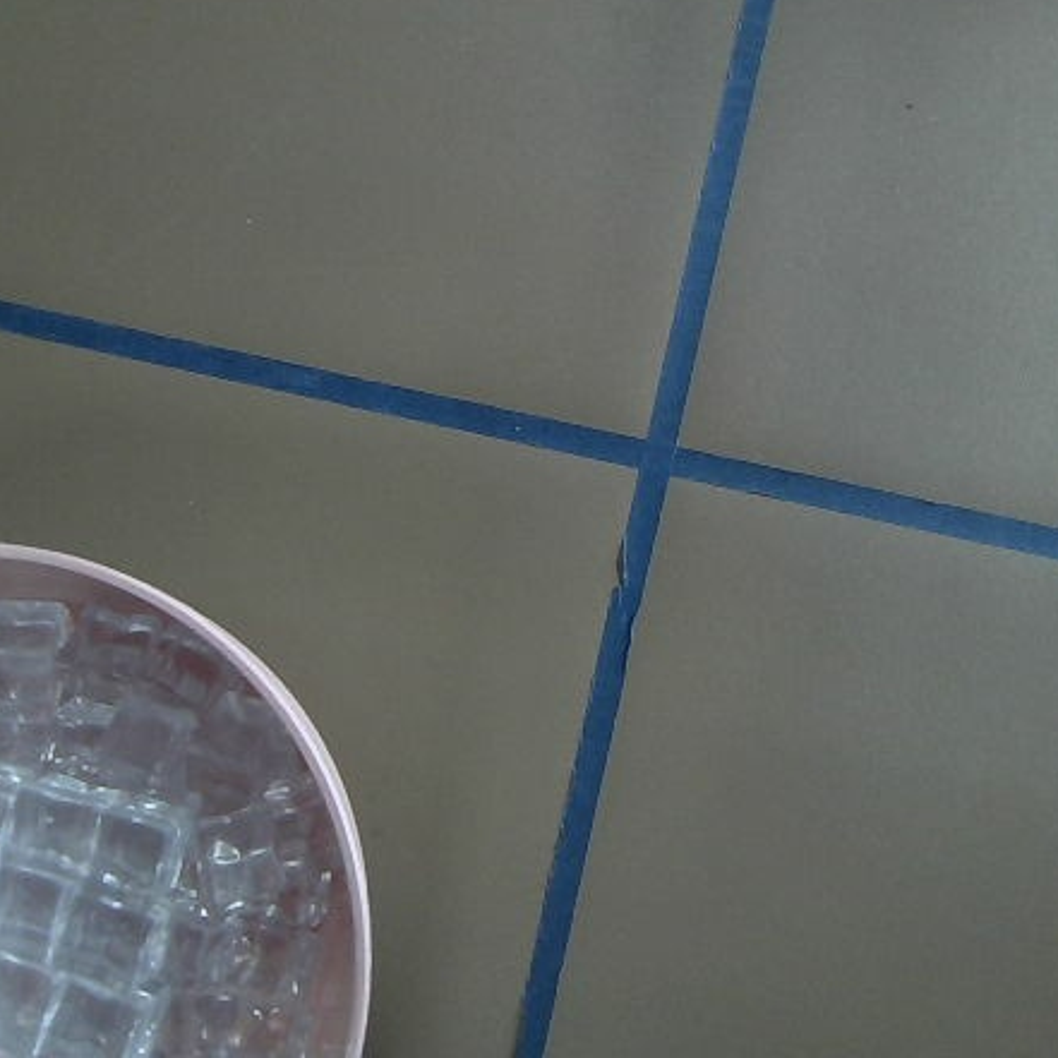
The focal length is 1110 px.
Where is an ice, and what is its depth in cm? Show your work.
Position in the image: (29, 900)
Edges: (11, 953), (38, 871)
Span in the image = sqrt((38 - 11)^2 + (953 - 871)^2) = 86 px
Actual span ≈ 2.4 cm
Distance from the camera = focal length * actual span / span in the image = 1110 * 2.4 / 86 = 31.0 cm
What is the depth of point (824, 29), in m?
0.377
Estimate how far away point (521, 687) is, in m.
0.364
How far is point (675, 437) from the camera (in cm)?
36.9
